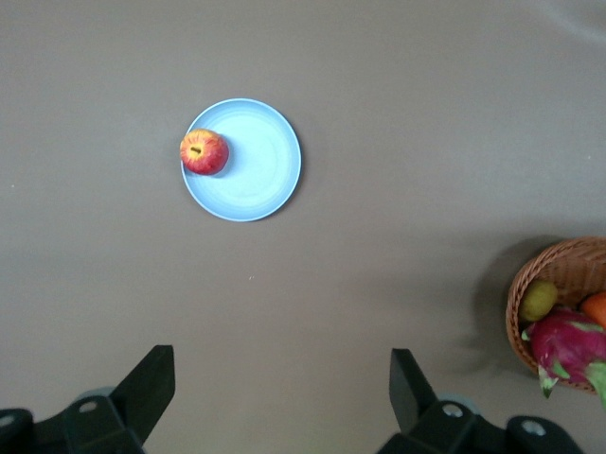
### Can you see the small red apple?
Yes

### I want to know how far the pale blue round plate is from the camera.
Approx. 24.5 inches

